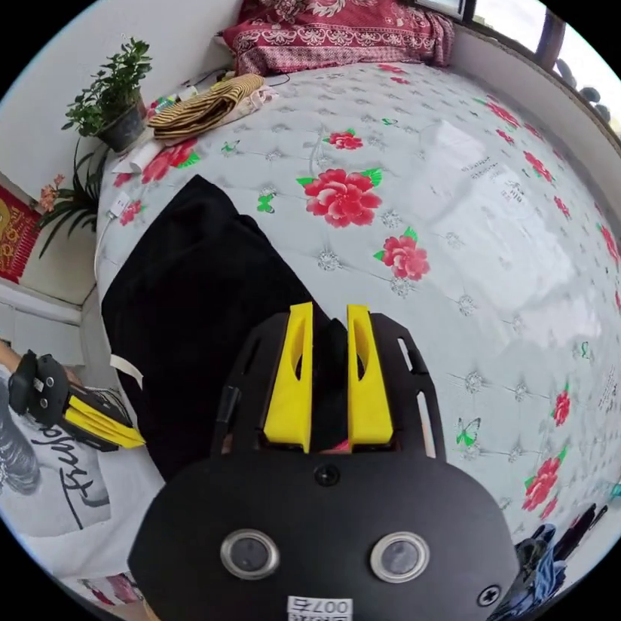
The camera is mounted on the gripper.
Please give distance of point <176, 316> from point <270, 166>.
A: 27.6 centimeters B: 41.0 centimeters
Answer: A
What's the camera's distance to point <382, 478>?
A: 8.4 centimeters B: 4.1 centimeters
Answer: B
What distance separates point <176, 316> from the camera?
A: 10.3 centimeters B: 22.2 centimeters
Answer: B
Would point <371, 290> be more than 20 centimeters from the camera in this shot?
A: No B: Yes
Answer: B
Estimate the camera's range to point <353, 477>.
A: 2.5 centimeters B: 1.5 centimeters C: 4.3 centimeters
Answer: C
